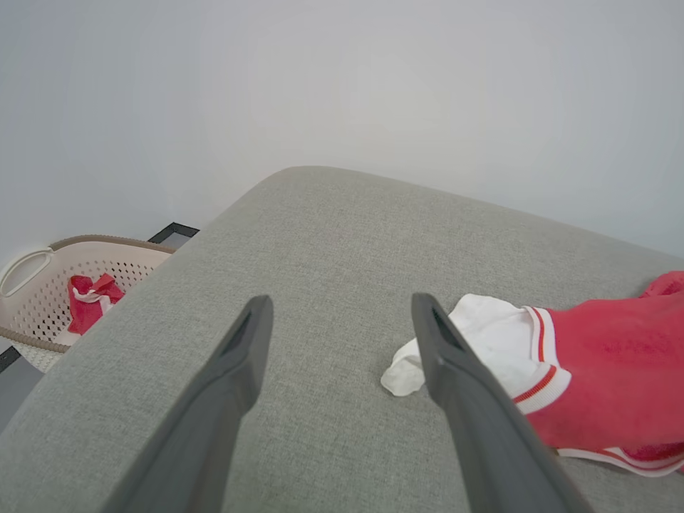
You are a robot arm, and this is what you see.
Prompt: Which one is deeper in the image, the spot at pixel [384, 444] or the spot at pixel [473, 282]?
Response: The spot at pixel [473, 282].

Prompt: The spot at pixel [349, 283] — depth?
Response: About 30.5 cm.

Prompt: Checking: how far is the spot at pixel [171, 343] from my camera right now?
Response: About 25.7 cm.

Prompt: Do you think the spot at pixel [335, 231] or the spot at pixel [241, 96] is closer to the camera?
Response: The spot at pixel [335, 231].

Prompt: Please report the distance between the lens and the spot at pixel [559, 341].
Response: About 24.4 cm.

